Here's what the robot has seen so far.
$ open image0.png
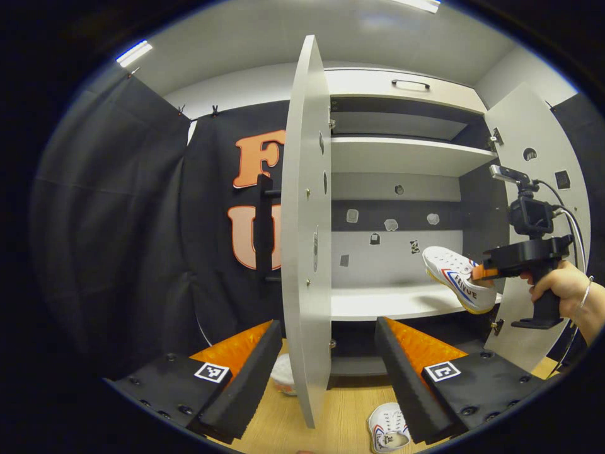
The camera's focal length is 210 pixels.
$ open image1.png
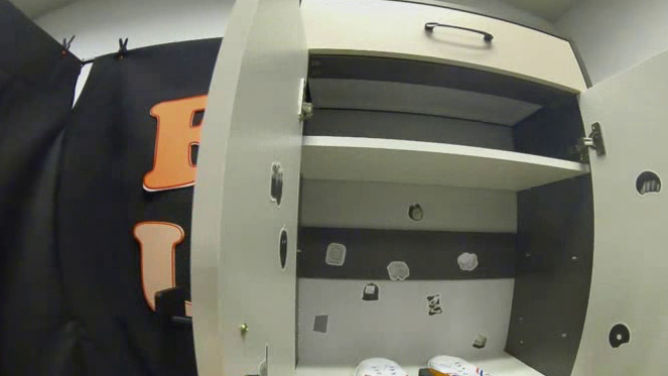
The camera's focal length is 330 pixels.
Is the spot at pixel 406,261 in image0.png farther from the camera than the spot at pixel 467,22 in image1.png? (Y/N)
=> Y
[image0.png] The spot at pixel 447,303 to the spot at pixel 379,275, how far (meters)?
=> 0.29 m
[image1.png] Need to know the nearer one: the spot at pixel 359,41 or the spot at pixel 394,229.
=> The spot at pixel 359,41
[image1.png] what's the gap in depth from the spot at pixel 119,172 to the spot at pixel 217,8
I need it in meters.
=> 0.42 m
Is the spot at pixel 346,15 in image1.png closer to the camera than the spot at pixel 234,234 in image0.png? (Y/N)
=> Y
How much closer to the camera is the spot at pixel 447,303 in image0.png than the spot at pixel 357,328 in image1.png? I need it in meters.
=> 0.28 m
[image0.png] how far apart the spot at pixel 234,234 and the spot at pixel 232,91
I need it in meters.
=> 1.22 m
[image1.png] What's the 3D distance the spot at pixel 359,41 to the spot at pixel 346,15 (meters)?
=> 0.08 m
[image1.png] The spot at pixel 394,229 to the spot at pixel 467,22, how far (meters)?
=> 0.51 m
